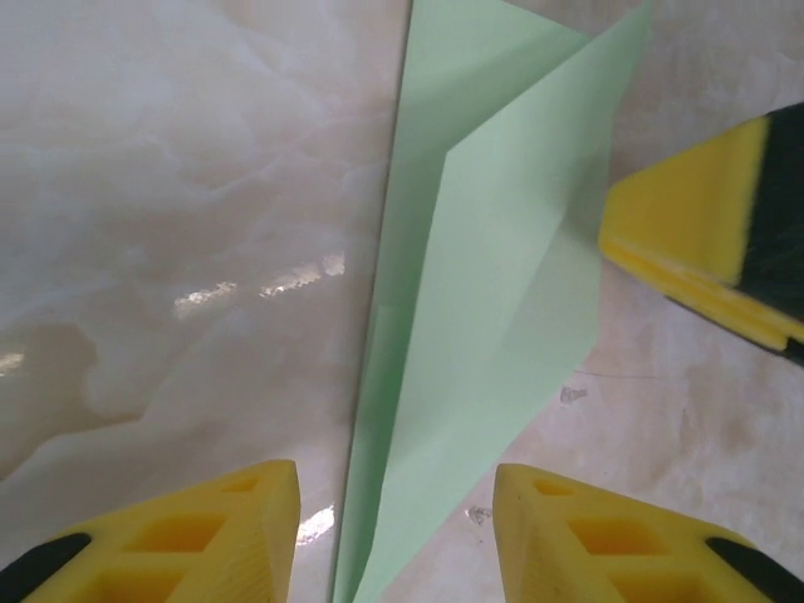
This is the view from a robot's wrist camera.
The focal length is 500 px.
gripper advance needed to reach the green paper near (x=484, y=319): 6.9 centimetres
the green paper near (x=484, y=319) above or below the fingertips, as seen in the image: Above
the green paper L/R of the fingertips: Right
